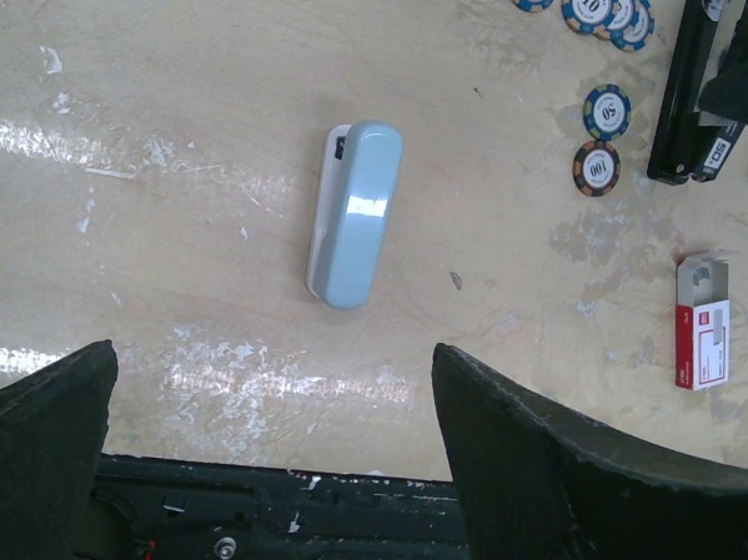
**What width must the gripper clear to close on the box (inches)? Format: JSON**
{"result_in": 1.6}

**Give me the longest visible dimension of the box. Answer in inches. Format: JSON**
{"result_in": 4.1}

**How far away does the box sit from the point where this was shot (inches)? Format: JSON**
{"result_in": 16.1}

